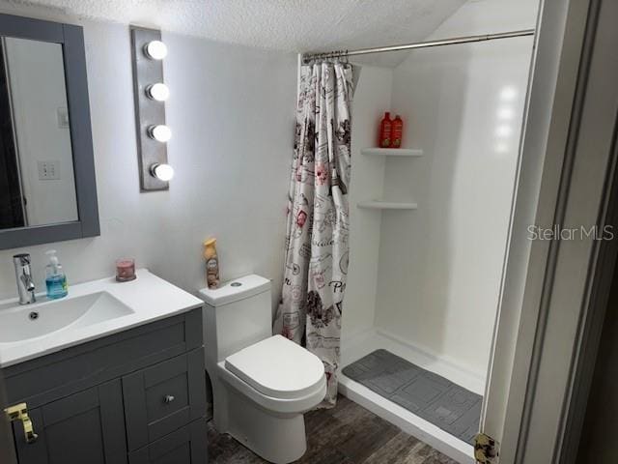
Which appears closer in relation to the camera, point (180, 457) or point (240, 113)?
point (180, 457)

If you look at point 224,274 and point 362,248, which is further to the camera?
point 362,248

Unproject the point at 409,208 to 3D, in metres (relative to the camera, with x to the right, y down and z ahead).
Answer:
(0.66, -0.16, 2.85)

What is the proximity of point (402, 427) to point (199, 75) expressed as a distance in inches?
81.8

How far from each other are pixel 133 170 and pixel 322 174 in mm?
944

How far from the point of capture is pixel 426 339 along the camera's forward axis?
9.75 ft

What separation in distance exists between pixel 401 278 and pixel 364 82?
52.4 inches

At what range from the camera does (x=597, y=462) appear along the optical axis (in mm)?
680

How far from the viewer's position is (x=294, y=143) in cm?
249

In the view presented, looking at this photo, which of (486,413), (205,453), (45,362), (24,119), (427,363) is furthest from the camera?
(427,363)

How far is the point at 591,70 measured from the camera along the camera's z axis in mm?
525

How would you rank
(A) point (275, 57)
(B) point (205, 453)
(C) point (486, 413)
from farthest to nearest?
(A) point (275, 57) > (B) point (205, 453) > (C) point (486, 413)

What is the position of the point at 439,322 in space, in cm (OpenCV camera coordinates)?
(87, 60, 288)

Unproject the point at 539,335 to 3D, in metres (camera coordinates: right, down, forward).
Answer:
(0.33, 0.15, 0.62)

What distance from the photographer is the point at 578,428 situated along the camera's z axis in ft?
2.17

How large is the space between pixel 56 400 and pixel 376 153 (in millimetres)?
2093

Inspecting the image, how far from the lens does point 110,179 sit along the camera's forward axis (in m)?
1.83

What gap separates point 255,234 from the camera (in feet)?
7.98

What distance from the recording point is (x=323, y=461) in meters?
2.12

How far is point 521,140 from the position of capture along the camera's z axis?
615 mm

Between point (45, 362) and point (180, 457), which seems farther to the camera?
point (180, 457)

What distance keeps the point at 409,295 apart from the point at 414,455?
1088mm

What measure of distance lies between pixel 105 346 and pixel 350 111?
1611 millimetres
